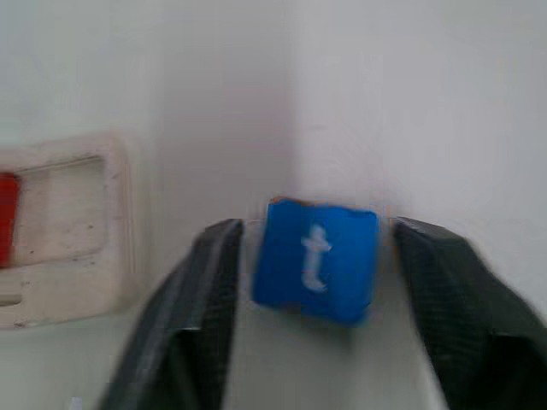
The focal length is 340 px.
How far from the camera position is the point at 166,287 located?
70mm

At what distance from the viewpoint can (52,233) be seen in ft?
0.353

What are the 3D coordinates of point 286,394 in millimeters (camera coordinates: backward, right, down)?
(-90, 5, 51)

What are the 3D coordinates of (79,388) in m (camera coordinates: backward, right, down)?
(-0.096, -0.055, 0.053)

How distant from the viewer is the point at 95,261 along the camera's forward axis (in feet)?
0.312

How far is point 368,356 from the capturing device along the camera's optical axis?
0.091 metres

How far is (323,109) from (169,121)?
54 millimetres

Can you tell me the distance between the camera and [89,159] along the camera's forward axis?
10.7 centimetres

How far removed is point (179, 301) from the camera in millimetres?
67

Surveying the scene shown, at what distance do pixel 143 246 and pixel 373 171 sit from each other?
78mm

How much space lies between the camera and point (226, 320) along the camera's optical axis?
0.260 feet

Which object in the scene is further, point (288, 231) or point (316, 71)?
point (316, 71)

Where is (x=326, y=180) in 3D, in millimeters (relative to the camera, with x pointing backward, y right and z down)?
(-111, 19, -8)

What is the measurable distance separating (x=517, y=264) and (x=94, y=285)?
12.0cm

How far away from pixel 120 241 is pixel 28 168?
4.2 centimetres

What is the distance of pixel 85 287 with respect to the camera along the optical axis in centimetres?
9.3

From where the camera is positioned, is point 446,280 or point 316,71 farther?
point 316,71

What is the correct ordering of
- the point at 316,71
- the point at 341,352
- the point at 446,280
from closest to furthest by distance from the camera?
the point at 446,280
the point at 341,352
the point at 316,71

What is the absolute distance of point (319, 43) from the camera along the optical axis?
12.3cm

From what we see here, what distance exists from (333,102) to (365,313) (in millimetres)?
71

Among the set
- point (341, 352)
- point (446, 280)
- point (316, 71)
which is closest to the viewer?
point (446, 280)

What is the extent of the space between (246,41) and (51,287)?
105 mm

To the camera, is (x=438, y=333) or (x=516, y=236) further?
(x=516, y=236)
